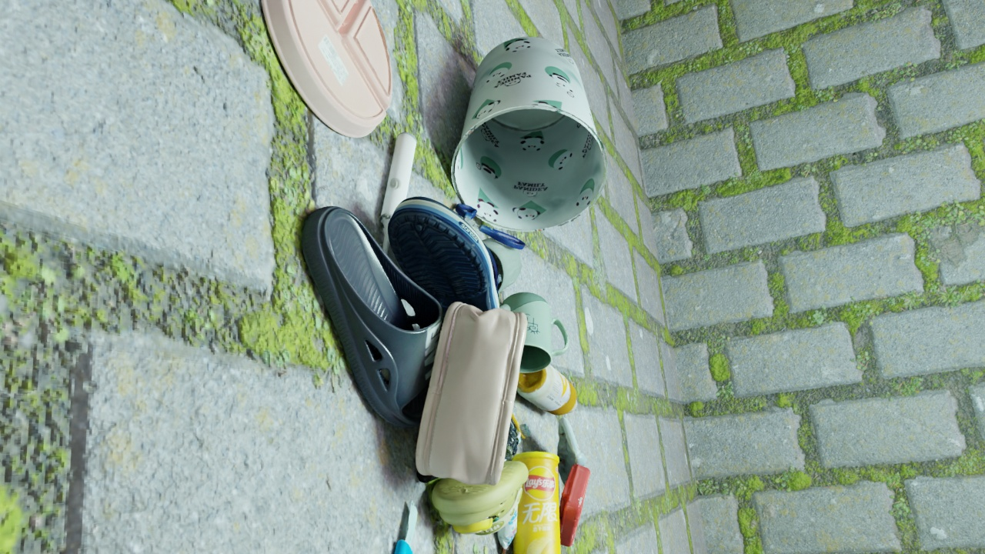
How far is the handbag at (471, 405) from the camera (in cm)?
84.0
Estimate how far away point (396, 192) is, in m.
0.837
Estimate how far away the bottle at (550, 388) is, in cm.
118.6
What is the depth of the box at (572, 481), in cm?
113.3
